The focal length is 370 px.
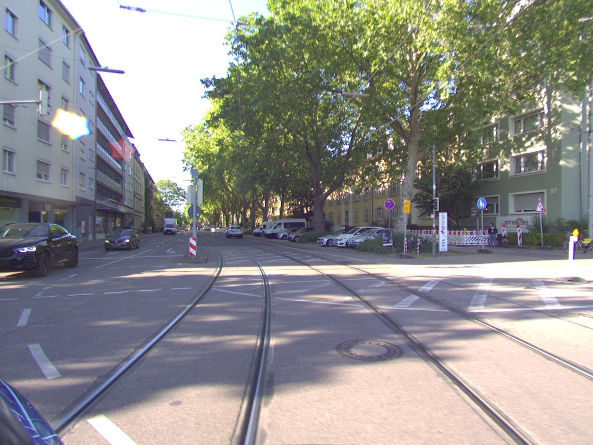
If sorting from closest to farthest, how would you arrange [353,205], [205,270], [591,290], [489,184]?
[591,290]
[205,270]
[489,184]
[353,205]

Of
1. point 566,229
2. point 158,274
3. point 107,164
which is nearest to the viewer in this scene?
point 158,274

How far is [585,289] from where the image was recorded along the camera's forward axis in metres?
8.45

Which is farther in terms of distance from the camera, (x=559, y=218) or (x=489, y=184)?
(x=489, y=184)

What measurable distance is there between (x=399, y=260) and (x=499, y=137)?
17388 mm

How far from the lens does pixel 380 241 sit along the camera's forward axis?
856 inches

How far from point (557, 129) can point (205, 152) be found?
56.4 meters

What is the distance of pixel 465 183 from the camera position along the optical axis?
27793 mm

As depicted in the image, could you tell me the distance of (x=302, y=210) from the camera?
70.1m

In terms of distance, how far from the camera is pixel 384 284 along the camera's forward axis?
979cm

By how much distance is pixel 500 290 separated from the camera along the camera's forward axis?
8.55 metres

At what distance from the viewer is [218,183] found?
224 feet

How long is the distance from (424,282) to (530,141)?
72.1ft

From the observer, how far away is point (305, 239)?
35.1 meters

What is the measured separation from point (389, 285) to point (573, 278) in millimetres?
5217

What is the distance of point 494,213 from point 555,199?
5645 mm

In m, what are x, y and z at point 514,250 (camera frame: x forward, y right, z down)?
(21.31, 12.90, 1.59)

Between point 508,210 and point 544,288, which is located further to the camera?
point 508,210

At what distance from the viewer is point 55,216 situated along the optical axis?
28.9 meters

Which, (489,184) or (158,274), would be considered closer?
(158,274)

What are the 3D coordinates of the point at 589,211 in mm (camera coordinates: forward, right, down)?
(23165, 19048, -713)

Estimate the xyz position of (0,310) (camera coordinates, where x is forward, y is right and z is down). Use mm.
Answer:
(7636, -5873, 1700)

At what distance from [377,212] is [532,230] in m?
26.1
